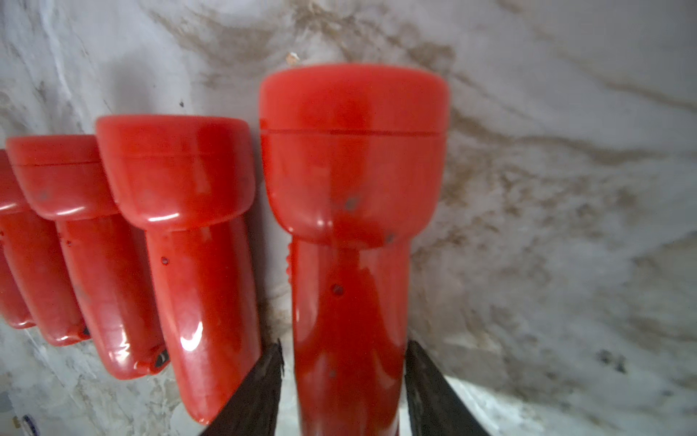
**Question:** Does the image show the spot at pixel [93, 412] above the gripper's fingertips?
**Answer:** no

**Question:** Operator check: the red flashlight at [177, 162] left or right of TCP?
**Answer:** left

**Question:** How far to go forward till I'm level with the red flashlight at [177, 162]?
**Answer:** about 9 millimetres

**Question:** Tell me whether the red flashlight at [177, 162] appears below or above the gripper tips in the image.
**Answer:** above

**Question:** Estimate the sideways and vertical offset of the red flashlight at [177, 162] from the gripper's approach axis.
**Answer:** left 50 millimetres, up 69 millimetres

